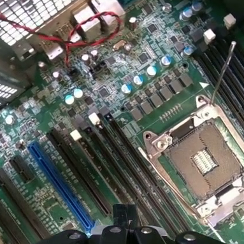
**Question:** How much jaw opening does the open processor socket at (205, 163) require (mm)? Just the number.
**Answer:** 76

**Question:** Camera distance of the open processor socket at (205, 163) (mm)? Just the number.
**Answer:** 222

